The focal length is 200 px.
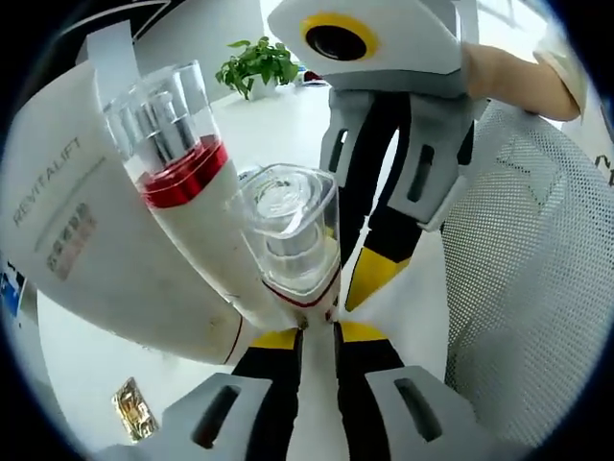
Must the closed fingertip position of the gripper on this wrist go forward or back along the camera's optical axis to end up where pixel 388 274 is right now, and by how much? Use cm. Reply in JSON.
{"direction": "back", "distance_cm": 3.4}

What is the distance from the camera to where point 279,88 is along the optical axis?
93.2 cm

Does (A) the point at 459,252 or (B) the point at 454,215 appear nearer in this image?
(A) the point at 459,252

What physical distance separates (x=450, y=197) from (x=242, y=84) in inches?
38.18

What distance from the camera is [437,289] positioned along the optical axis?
5.75 inches

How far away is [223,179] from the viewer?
0.08 m

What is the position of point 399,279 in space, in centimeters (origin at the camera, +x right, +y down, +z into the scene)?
(7.5, 4.2, 15.9)

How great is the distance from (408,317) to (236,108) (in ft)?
2.99

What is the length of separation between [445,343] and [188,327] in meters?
0.17

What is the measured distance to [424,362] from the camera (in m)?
0.11

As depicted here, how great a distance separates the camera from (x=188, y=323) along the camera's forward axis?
0.07 meters

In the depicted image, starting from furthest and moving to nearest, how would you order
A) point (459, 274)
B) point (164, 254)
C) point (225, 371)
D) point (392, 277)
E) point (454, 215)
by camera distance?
point (454, 215), point (459, 274), point (225, 371), point (392, 277), point (164, 254)

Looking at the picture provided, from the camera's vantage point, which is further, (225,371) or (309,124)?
(309,124)

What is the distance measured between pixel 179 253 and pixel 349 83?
4.48 inches

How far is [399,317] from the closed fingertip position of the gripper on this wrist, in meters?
0.07

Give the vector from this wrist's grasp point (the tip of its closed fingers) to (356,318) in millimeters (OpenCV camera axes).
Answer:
(37, 17, 18)

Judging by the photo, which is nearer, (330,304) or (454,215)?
(330,304)

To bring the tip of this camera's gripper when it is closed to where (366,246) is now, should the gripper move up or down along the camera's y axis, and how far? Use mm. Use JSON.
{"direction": "up", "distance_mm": 42}

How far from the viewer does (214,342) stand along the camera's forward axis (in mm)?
88

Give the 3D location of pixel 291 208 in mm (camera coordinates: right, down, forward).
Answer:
(-7, -7, 65)

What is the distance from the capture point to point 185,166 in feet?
0.20

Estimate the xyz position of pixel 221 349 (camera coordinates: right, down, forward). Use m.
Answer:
(-0.052, 0.068, 0.093)

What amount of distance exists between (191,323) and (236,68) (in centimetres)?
98.3

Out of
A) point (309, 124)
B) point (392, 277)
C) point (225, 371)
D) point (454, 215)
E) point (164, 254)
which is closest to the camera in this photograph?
point (164, 254)

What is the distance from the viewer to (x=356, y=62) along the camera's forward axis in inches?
2.40

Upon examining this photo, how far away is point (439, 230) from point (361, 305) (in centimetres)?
12.1

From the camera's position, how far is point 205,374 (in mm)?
115
